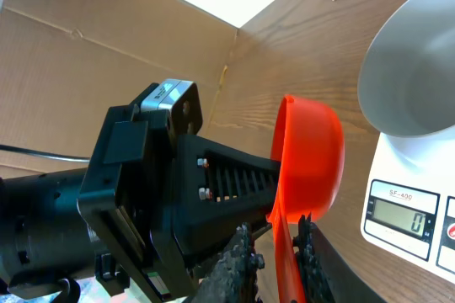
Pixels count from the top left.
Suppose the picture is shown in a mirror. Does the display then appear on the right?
no
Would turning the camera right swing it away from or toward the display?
toward
